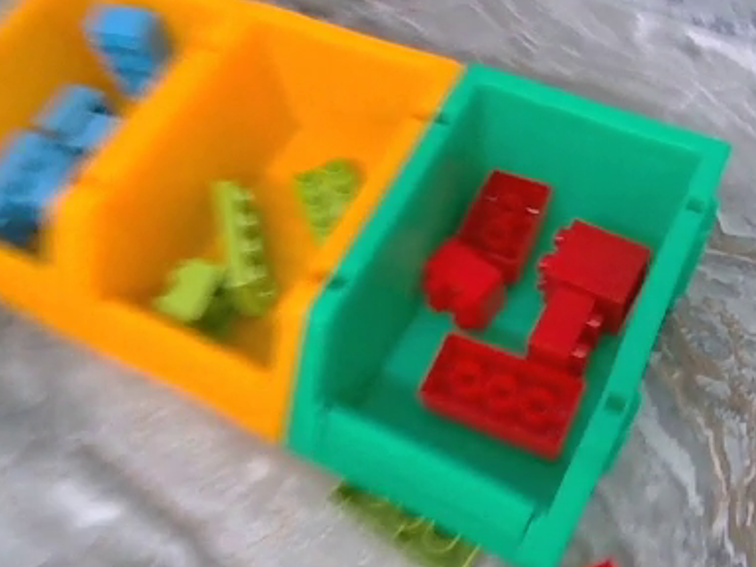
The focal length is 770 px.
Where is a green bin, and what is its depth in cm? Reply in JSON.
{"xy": [697, 190], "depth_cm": 30.0}
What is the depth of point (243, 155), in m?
0.403
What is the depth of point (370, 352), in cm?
33.7
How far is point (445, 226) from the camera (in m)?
0.360
